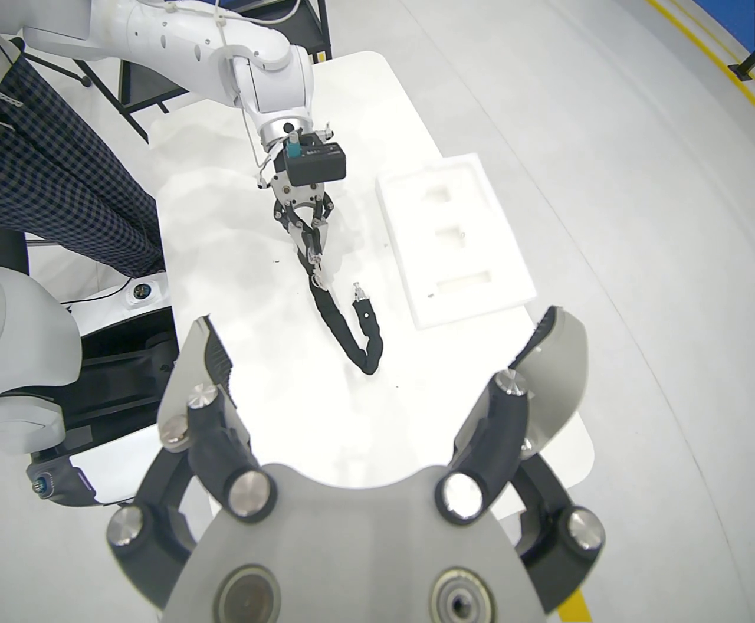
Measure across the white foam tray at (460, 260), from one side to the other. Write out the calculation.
Physical size ≈ 22.1 cm
Edge pixels: (395, 255), (508, 222)
Size in the image = sqrt((508 - 395)^2 + (255 - 222)^2) = 118 px
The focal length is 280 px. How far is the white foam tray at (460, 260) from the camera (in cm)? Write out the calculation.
Depth = focal length * physical size / size in the image = 280 * 22.1 / 118 = 52.4 cm
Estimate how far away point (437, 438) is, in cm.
44.3
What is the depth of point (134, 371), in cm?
73.6
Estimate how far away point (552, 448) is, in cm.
42.9
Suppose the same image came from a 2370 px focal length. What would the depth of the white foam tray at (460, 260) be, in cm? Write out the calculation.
Depth = focal length * physical size / size in the image = 2370 * 22.1 / 118 = 443.9 cm
